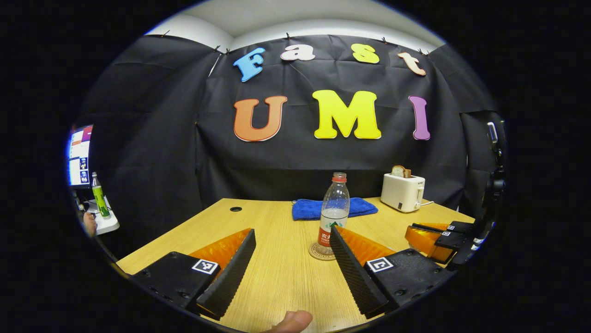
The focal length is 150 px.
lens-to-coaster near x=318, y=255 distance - 0.27 m
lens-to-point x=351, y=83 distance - 0.62 m
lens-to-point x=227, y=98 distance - 0.70 m
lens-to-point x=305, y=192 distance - 0.69 m
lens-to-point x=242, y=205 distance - 0.63 m
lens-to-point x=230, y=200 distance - 0.68 m
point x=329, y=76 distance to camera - 0.63 m
